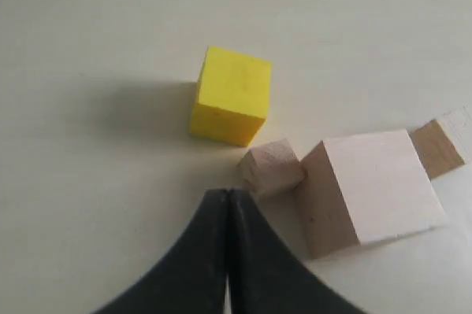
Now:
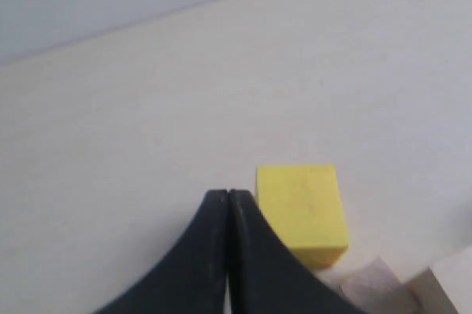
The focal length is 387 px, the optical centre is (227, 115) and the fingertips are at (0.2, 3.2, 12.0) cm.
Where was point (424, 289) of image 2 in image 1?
[313, 161]
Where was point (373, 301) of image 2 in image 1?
[271, 164]
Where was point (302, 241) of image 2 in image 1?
[229, 106]
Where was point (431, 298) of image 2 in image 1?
[317, 169]
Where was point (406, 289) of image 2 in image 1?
[299, 164]
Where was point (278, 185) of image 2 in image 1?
[222, 64]
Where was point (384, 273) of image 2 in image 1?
[286, 149]
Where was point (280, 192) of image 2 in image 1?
[222, 69]
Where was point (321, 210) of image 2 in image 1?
[251, 90]
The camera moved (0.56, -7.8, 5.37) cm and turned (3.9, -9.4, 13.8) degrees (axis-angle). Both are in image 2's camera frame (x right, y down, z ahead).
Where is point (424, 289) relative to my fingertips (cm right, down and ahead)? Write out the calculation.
Same point in image 1: (313, 161)
Lens distortion: small
Without the rotation = (313, 161) rotated by (-3.9, 9.4, -13.8) degrees = (396, 160)
Disparity in y = 160 - 289 = -129 px
Pixels from centre = 160 - 115 = 45 px
Depth = (focal length * move down - pixels from centre * move ahead) / disparity = (387 * (-7.8) - 45 * 5.37) / (-129) = (-3018.6 - 241.65) / (-129) = -3260.25 / (-129) = 25.3 cm
Right of the camera ≈ 12.7 cm
Down from the camera ≈ 11.2 cm
From the fingertips = (right, down, depth) - fingertips = (12.7, 11.2, 25.3) - (0.2, 3.2, 12.0) = (12.5, 8.0, 13.3) cm
Between the fingers? no
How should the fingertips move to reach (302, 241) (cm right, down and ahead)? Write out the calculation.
Same point in image 1: (229, 106)
Lens distortion: small
Without the rotation = (229, 106) rotated by (-3.9, 9.4, -13.8) degrees = (293, 124)
Disparity in y = 124 - 241 = -117 px
Pixels from centre = 124 - 115 = 9 px
Depth = (focal length * move down - pixels from centre * move ahead) / disparity = (387 * (-7.8) - 9 * 5.37) / (-117) = (-3018.6 - 48.33) / (-117) = -3066.93 / (-117) = 26.2 cm
Right of the camera = (x - centre x) * depth / focal length = (302 - 227) * 26.2 / 387 = 5.1 cm
Down from the camera = (y - centre y) * depth / focal length = (241 - 115) * 26.2 / 387 = 8.5 cm
From the fingertips = (right, down, depth) - fingertips = (5.1, 8.5, 26.2) - (0.2, 3.2, 12.0) = (4.9, 5.3, 14.2) cm
Between the fingers? no
